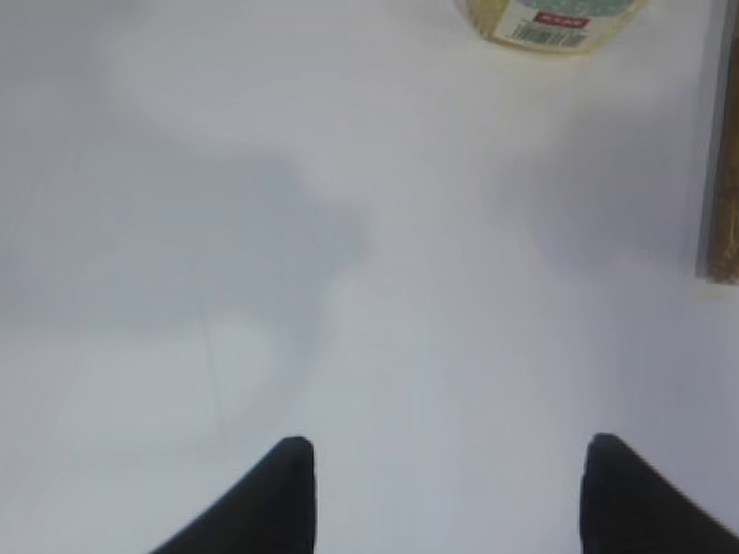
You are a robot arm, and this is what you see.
measured depth of the bottle - 0.23m
alignment offset from the gripper's centerline to the bottle - right 0.03m; up 0.08m
